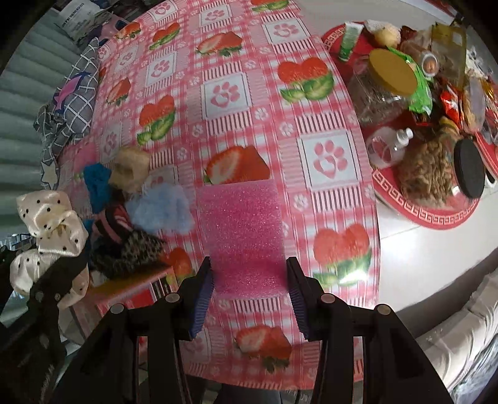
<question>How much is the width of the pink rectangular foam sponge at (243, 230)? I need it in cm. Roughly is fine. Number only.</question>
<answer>4</answer>
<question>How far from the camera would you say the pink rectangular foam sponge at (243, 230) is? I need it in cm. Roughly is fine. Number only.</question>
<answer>10</answer>
